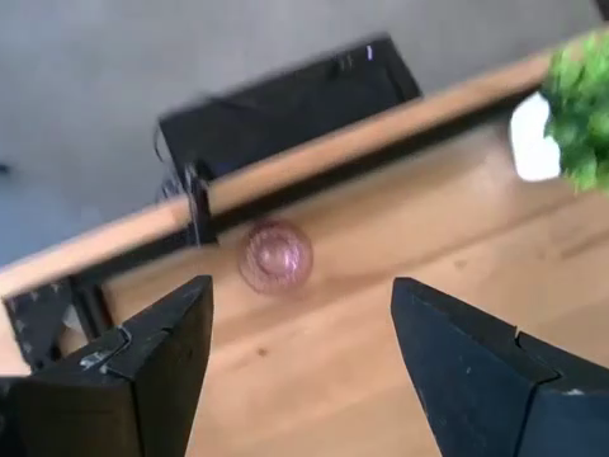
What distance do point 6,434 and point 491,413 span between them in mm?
68

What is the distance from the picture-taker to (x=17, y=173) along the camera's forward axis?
1172 millimetres

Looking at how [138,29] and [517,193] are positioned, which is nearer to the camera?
[517,193]

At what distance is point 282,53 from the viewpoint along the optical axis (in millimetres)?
1274

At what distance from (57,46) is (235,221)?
123.2cm

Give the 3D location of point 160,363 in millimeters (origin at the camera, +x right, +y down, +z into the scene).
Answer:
(-24, 23, 67)

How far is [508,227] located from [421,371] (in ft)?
1.135

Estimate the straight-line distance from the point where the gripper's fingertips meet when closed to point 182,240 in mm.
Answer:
274

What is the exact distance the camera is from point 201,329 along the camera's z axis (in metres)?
0.091

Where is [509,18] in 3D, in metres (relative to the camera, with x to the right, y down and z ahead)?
(0.629, -0.650, 1.328)

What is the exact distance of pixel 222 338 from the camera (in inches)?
14.57

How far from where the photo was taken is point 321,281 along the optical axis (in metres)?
0.381

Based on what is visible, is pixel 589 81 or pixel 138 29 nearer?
pixel 589 81

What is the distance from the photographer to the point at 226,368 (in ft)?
1.209

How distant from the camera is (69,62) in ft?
3.956

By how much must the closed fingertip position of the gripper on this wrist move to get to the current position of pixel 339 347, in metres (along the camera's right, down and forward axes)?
(0.031, 0.088, 0.268)

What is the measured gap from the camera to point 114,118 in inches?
47.47

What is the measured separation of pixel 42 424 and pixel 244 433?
14.53 inches

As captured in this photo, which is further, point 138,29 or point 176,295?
point 138,29

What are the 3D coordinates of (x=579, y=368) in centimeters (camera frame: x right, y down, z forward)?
(4.1, 2.1, 6.5)

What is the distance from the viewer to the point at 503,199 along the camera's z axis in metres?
0.398

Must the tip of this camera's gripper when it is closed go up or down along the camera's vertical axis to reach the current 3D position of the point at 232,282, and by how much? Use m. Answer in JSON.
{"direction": "down", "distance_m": 0.030}

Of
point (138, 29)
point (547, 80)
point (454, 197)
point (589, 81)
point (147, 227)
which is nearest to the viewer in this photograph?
point (589, 81)

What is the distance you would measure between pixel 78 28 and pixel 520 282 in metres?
1.394

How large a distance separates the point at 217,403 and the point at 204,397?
0.012 meters

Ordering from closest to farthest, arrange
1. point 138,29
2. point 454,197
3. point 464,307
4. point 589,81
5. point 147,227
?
point 464,307
point 589,81
point 147,227
point 454,197
point 138,29

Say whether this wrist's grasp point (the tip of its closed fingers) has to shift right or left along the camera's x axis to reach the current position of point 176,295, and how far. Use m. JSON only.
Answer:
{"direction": "left", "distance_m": 0.029}
